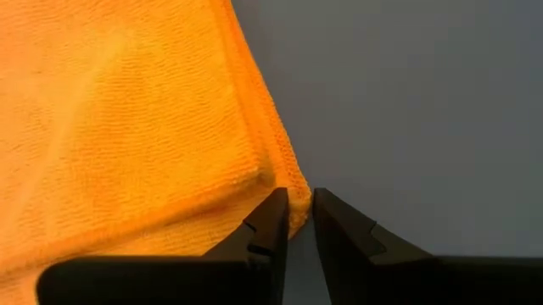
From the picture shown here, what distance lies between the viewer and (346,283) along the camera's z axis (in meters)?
0.069

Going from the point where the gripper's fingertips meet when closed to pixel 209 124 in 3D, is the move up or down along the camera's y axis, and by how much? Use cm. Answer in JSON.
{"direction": "up", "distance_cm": 3.2}

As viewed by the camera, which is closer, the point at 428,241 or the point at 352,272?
the point at 352,272

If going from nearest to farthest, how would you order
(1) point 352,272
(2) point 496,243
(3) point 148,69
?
(1) point 352,272, (2) point 496,243, (3) point 148,69

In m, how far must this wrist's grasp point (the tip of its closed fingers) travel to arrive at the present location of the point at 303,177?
0.012

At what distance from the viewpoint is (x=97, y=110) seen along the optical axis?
0.138 metres

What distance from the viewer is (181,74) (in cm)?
14.2

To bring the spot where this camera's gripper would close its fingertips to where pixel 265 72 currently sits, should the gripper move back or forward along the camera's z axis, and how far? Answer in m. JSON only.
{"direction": "forward", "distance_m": 0.028}

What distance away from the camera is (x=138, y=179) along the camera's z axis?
0.423 ft

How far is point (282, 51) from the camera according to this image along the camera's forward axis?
139 mm

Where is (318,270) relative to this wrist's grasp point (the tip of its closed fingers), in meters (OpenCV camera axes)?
(0.008, 0.028, 0.001)

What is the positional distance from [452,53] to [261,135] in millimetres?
99

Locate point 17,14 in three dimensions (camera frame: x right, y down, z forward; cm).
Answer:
(-14.7, -8.0, 15.8)

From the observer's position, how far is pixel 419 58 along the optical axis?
131mm

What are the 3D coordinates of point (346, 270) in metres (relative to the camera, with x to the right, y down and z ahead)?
(0.019, 0.029, 0.069)

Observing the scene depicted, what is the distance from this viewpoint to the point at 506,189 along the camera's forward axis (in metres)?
0.111

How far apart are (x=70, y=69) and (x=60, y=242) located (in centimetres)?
9.4

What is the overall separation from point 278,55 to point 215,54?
3.3cm

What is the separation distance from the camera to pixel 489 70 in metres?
0.125

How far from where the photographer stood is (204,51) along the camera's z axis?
0.470 feet

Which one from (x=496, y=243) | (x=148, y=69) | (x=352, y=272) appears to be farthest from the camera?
(x=148, y=69)

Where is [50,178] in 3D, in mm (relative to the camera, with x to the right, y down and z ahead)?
(-108, 12, 133)

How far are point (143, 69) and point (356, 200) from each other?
12.6cm

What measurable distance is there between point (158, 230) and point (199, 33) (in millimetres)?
102

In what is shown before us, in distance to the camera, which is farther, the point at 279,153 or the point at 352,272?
the point at 279,153

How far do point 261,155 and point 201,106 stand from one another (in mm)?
41
